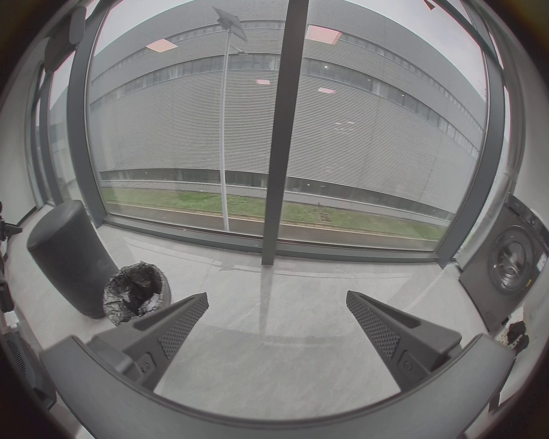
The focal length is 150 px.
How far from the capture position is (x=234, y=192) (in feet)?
2.49

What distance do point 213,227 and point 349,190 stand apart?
80.6cm

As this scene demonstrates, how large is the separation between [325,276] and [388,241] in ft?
1.74

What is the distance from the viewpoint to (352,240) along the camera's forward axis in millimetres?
858

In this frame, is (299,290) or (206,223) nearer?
(299,290)

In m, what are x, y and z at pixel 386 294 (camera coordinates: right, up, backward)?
(0.613, -0.406, -0.631)

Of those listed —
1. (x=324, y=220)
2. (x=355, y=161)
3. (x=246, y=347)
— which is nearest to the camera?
(x=246, y=347)

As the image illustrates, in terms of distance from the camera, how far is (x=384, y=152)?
572 millimetres

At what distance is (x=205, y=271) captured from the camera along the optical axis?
0.69 m

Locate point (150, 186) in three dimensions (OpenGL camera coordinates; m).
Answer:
(-0.771, 0.207, -0.758)

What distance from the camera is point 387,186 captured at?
661 millimetres

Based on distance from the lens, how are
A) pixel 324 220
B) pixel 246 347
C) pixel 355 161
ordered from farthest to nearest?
pixel 324 220, pixel 355 161, pixel 246 347

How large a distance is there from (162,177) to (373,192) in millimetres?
1181

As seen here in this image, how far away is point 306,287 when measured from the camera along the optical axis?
0.68 metres

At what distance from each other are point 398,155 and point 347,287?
71.9 cm

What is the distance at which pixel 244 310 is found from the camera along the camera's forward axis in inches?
21.85

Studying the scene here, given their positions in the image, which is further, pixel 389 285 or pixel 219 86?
pixel 389 285

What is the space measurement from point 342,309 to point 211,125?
1.04 meters

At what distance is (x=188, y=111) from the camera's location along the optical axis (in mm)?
545

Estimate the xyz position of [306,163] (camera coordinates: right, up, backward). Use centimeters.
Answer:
(14.9, 25.4, -64.2)

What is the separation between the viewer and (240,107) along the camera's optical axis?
539 mm

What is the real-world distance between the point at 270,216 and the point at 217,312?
457 millimetres

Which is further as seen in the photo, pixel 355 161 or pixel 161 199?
pixel 161 199
